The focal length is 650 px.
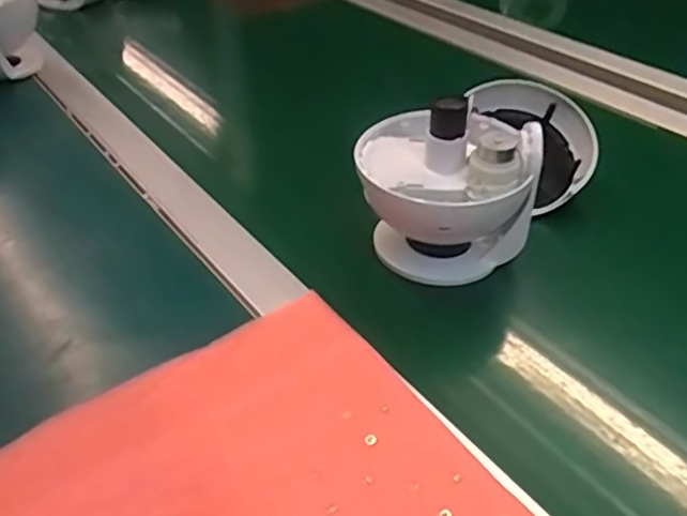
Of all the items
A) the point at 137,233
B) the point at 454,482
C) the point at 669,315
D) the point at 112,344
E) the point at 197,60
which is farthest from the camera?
the point at 197,60

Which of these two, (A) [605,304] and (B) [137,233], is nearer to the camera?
(B) [137,233]

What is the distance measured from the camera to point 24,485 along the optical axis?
1.043 ft

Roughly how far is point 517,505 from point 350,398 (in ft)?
0.330

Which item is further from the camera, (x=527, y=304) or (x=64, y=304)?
(x=527, y=304)

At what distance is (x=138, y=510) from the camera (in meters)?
0.308

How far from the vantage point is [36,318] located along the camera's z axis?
0.420 metres

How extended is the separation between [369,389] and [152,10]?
828 millimetres

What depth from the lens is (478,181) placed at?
41.1 centimetres

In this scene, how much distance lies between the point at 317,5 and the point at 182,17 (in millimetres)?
266

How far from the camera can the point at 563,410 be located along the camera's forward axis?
1.195ft

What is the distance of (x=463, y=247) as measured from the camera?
0.464 m

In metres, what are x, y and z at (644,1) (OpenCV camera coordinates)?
(0.601, -0.511, 1.306)

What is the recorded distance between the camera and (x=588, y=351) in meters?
0.620

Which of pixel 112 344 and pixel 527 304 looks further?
pixel 527 304

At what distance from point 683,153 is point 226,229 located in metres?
0.553

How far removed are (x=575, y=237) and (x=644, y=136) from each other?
10.3cm

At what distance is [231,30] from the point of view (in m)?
1.152

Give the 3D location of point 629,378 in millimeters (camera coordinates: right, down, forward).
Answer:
(269, 113, 615)

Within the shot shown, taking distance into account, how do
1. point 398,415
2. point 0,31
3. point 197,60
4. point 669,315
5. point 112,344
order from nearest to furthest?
point 398,415 → point 112,344 → point 669,315 → point 0,31 → point 197,60

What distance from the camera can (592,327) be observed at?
61.7 cm

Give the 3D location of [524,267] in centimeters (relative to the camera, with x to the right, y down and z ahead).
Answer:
(16.7, 0.8, 60.2)

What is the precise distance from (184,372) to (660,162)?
0.442 metres
